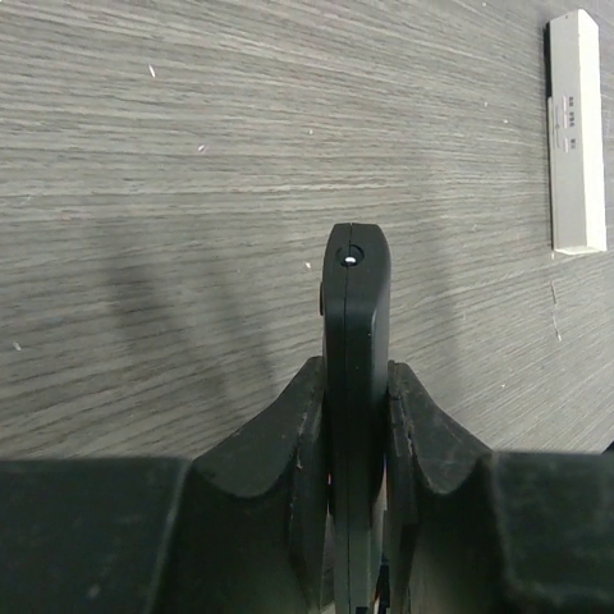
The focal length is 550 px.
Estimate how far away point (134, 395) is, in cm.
15.1
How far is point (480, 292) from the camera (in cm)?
28.6
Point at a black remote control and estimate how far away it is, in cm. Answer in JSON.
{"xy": [356, 308], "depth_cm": 10.2}
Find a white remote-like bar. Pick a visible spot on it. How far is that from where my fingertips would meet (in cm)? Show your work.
Where the fingertips would meet: at (352, 376), depth ≈ 14.9 cm
White remote-like bar: at (576, 128), depth ≈ 34.4 cm
Forward = object depth - fingertip depth = 34.4 - 14.9 = 19.5 cm
Right of the fingertips ≈ 13.6 cm
Down from the fingertips ≈ -13.1 cm
Straight-line distance = √(forward² + right² + down²) = √(19.5² + 13.6² + (-13.1)²) = 27.1 cm
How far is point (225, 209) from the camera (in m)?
0.175
